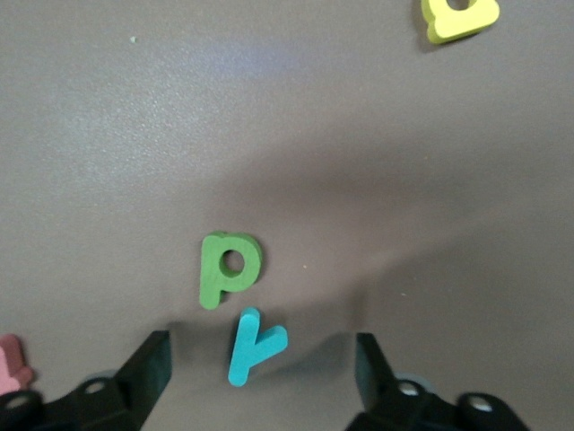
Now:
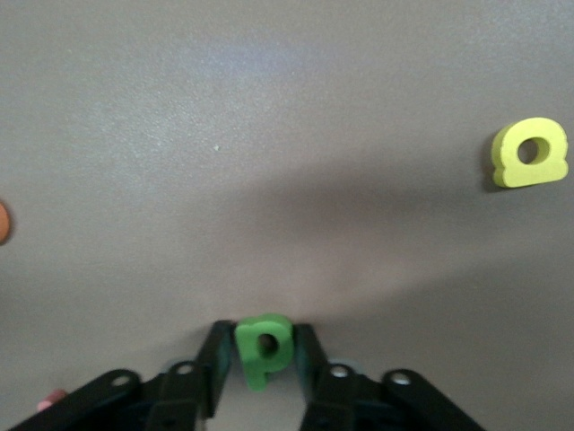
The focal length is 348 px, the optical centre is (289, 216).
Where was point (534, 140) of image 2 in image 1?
out of view
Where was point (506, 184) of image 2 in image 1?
[440, 36]
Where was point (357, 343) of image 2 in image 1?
[317, 235]
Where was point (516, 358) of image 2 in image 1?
[479, 226]
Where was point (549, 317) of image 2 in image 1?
[505, 177]
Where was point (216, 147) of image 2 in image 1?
[136, 44]
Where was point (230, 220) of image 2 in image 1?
[164, 122]
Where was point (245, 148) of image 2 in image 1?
[167, 41]
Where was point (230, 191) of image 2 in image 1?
[159, 90]
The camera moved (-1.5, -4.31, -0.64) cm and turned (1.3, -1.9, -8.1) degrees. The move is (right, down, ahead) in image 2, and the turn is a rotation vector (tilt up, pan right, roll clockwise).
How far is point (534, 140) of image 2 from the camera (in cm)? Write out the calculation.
Match in image 1: out of view, so can't triangulate
Depth by eye ~ 13.4 cm
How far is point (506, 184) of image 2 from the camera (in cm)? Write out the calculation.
Match in image 1: (440, 36)
Lens distortion: small
With the camera's turn undone = (440, 36) rotated by (-1.3, 1.9, 8.1) degrees = (476, 67)
Disparity in y = 67 - 184 = -117 px
Pixels from centre = 67 - 216 = -149 px
Depth = (focal length * move down - pixels from centre * move ahead) / disparity = (348 * (-4.31) - (-149) * (-0.64)) / (-117) = (-1499.88 - 95.36) / (-117) = -1595.24 / (-117) = 13.6 cm
